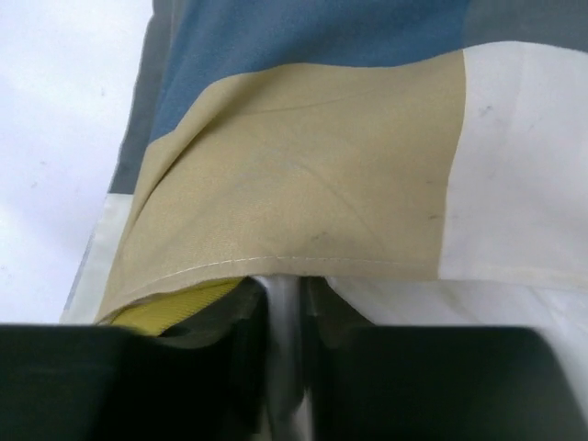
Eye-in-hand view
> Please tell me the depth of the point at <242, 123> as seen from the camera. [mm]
About 178 millimetres from the camera.
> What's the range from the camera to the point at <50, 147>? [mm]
Maybe 344 millimetres.
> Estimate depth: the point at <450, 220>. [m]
Approximately 0.192 metres.
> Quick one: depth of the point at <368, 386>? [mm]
Around 30 millimetres.
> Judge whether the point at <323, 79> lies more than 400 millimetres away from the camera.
no
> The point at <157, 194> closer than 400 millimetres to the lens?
yes
